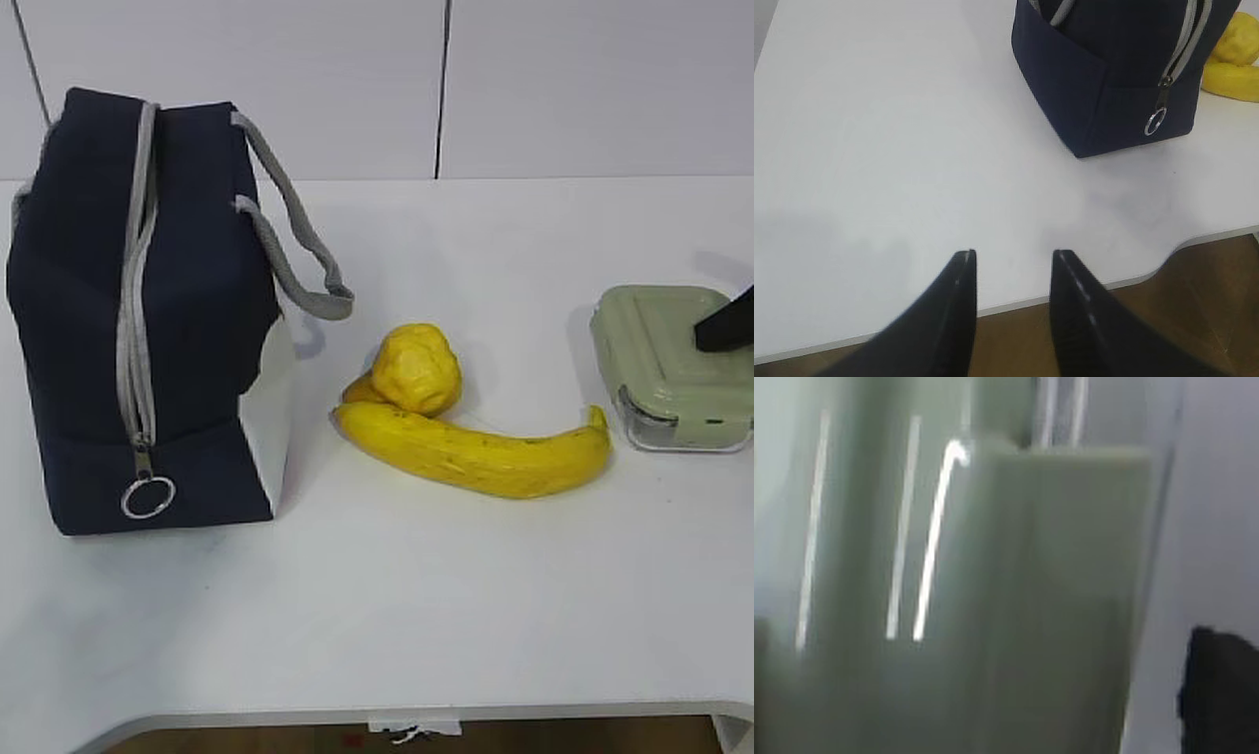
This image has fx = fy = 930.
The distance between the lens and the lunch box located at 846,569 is 10.2 cm.
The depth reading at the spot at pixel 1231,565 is 13.9 cm.
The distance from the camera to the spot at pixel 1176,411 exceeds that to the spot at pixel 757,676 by 2.9 cm.
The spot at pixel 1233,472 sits 13.7 cm from the camera.
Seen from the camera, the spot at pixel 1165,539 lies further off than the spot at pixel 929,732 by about 4.4 cm.
